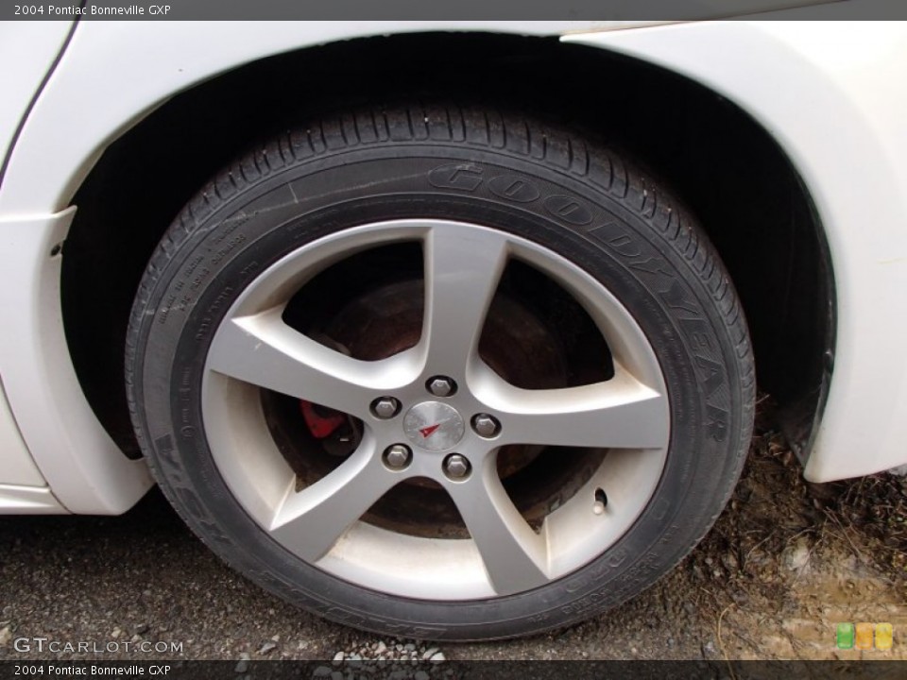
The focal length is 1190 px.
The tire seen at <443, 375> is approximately 65 centimetres in width.
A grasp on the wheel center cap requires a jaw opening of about 6 centimetres.
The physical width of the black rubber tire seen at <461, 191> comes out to 61 centimetres.
